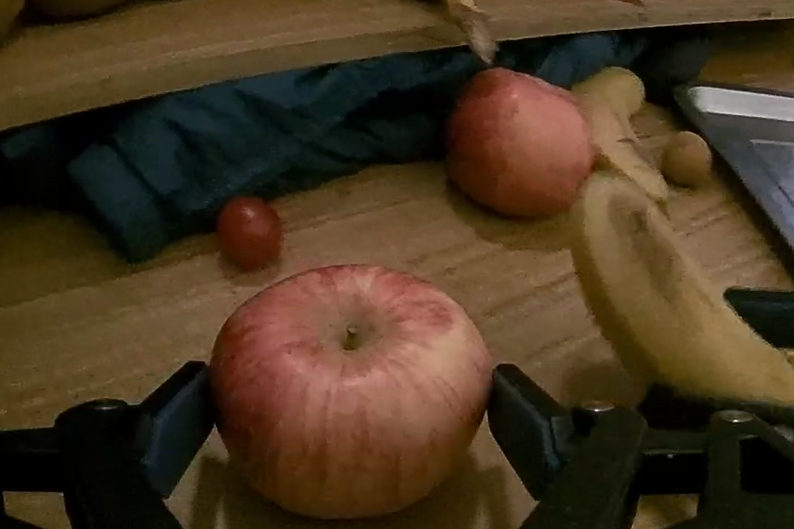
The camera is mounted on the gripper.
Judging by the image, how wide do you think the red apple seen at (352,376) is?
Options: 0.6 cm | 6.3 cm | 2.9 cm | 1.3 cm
6.3 cm
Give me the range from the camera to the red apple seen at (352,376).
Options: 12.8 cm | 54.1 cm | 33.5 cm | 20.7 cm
12.8 cm
